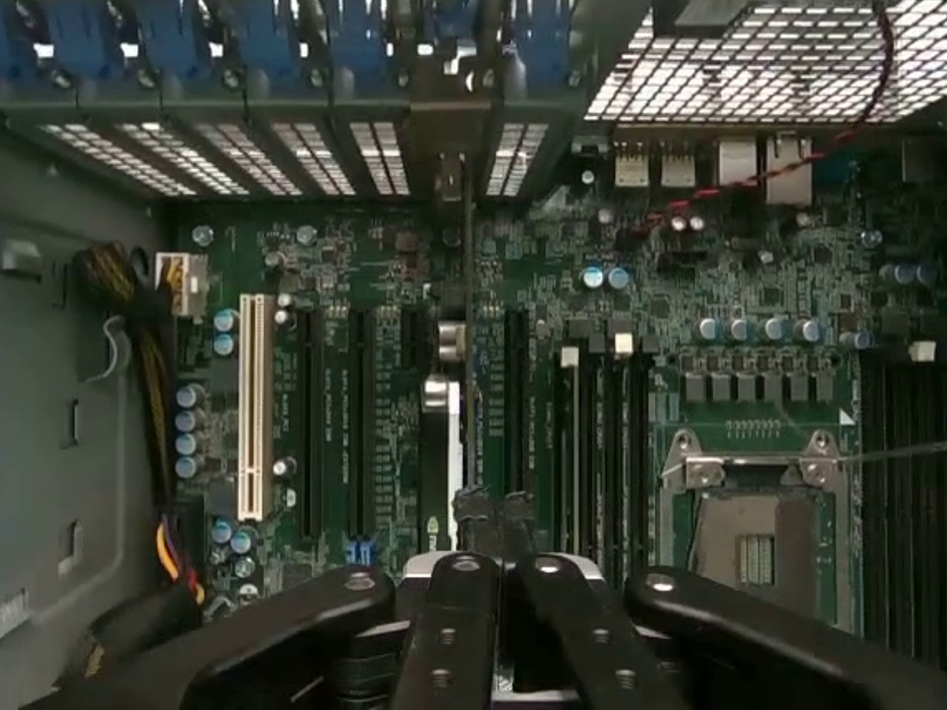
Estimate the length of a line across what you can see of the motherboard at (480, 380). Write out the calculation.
Real size ~ 30.9 cm
Opposite edges: (179, 371), (945, 395)
Size in the image = sqrt((945 - 179)**2 + (395 - 371)**2) = 766 px
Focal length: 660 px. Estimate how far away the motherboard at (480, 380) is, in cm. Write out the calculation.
Distance = focal length * real size / size in the image = 660 * 30.9 / 766 = 26.6 cm
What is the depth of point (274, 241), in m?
0.263
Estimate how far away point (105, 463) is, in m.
0.221
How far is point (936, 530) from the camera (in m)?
0.259
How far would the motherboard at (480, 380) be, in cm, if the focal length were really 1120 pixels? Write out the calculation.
Distance = focal length * real size / size in the image = 1120 * 30.9 / 766 = 45.2 cm
